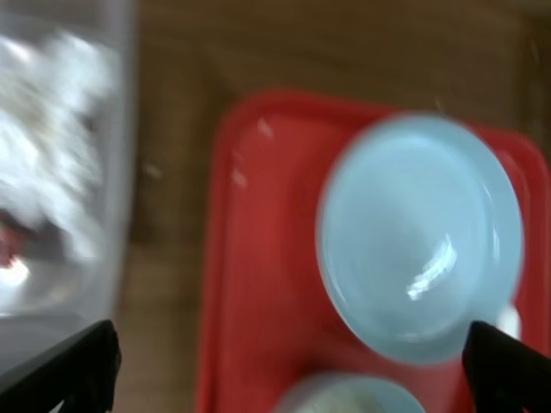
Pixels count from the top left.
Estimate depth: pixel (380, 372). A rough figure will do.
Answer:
~281 mm
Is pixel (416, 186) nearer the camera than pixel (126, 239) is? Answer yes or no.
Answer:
no
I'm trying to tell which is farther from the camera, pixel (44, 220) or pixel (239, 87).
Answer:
pixel (239, 87)
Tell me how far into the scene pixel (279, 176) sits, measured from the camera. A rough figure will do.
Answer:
~264 mm
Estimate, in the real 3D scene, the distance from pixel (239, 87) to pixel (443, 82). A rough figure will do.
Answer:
~178 mm
